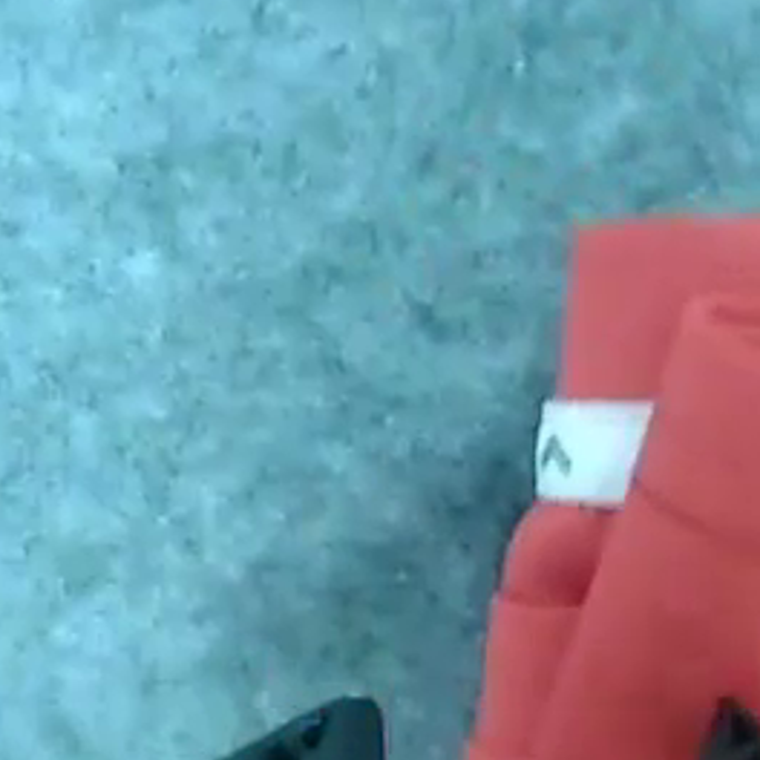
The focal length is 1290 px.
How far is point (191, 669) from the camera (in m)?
0.15
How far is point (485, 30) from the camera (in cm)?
15.3
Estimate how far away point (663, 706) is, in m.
0.13
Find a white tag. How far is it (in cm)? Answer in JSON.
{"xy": [591, 444], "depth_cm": 14.2}
